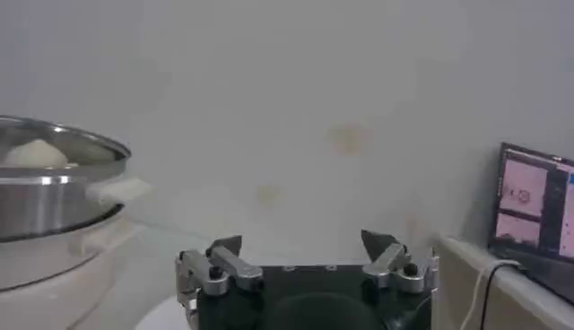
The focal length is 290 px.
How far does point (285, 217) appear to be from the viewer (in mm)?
727

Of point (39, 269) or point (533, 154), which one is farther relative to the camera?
point (533, 154)

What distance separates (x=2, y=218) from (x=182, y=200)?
1.457ft

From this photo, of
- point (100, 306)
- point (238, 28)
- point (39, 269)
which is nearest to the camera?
point (39, 269)

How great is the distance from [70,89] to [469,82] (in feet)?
3.086

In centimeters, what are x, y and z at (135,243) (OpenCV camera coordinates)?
(-32.3, 15.6, 61.2)

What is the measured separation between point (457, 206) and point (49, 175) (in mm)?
809

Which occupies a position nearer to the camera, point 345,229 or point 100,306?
point 100,306

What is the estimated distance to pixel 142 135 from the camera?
0.692m

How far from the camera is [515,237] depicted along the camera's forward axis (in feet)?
2.206

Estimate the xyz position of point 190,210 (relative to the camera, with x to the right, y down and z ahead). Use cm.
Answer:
(-24.2, 10.0, 71.6)

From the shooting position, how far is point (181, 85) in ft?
2.234

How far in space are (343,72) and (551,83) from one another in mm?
515

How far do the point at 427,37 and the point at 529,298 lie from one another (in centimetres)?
56.3

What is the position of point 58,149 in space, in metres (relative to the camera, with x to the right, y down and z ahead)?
(-0.388, -0.034, 0.486)

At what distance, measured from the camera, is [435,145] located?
0.715 m

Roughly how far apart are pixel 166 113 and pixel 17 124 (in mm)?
273

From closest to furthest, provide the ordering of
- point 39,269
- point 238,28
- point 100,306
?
1. point 39,269
2. point 100,306
3. point 238,28

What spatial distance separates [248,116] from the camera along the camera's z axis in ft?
2.283

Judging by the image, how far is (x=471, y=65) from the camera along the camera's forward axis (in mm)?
692

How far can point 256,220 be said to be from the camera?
28.57 inches

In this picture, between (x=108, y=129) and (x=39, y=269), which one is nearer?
(x=39, y=269)

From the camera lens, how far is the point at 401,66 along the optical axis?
2.255ft
